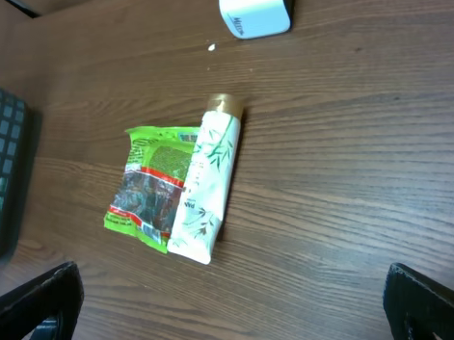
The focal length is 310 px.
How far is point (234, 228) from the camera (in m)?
0.39
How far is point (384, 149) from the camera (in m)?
0.33
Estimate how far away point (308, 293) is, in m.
0.33
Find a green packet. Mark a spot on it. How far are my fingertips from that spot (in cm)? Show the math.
Where the fingertips would meet: pixel (230, 279), depth ≈ 9.5 cm
Green packet: pixel (141, 214), depth ≈ 43.1 cm
Forward = object depth - fingertip depth = 43.1 - 9.5 = 33.6 cm
Right of the fingertips ≈ -12.4 cm
Down from the fingertips ≈ 3.3 cm
Distance = sqrt(forward^2 + right^2 + down^2) = sqrt(33.6^2 + (-12.4)^2 + 3.3^2) = 36.0 cm
